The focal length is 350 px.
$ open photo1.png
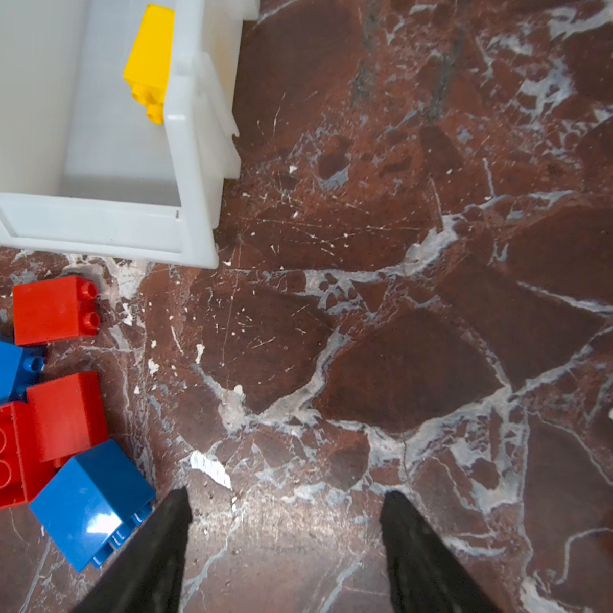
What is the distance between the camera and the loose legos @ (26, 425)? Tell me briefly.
In this image, the depth of the loose legos @ (26, 425) is roughly 18.3 centimeters.
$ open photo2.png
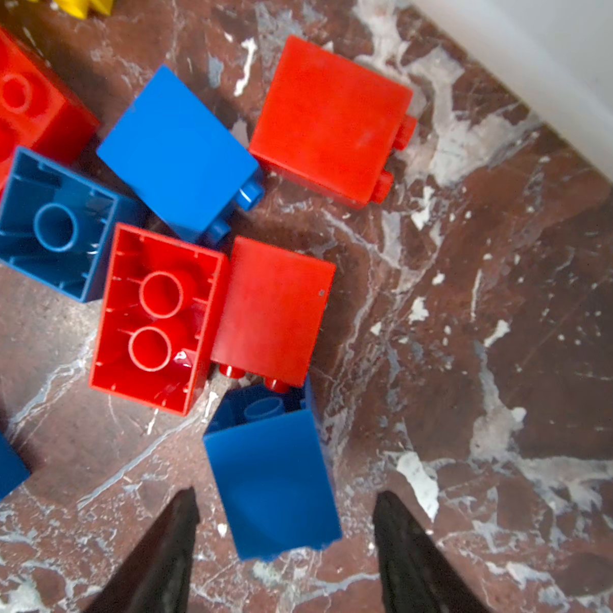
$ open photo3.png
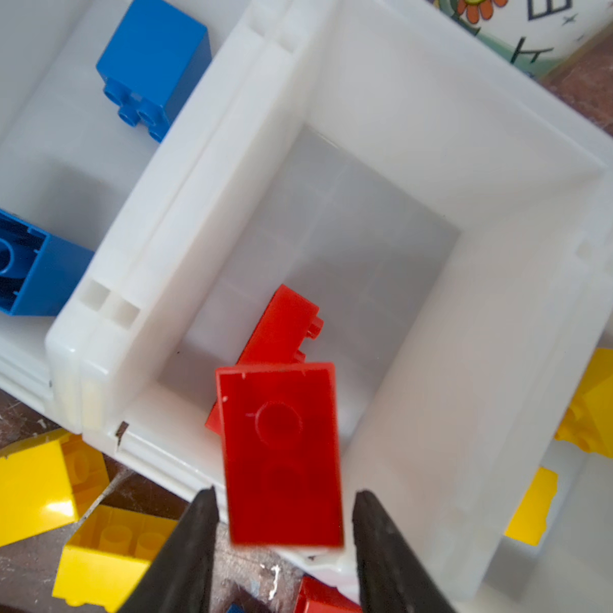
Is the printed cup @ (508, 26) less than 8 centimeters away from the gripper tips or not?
No
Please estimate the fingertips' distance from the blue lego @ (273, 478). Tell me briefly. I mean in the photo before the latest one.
Distance from the claw tips to the blue lego @ (273, 478) is estimated at 0.8 centimeters.
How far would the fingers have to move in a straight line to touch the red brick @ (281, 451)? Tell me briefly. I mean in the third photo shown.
The red brick @ (281, 451) is located 1.6 centimeters from the end effector's fingertips.
